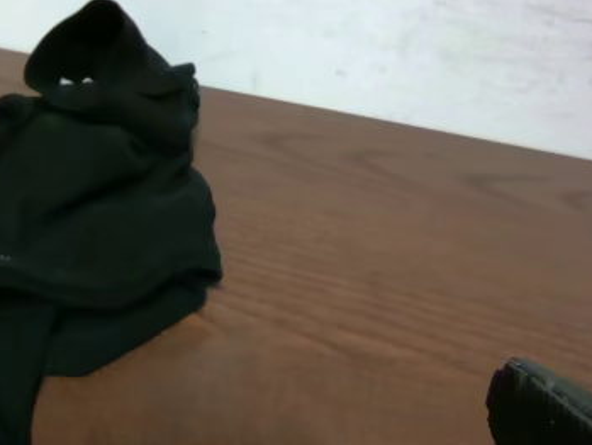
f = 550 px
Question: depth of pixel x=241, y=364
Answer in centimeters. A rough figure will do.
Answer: 30 cm

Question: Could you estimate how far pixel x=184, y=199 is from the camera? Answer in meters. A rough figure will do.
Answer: 0.38 m

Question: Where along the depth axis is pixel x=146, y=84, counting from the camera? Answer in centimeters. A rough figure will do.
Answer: 45 cm

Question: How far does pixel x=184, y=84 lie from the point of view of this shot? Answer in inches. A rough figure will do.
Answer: 19 in

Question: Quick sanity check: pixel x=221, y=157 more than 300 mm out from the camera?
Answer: yep

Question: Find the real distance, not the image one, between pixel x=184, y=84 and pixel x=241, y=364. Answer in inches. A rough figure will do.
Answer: 11 in

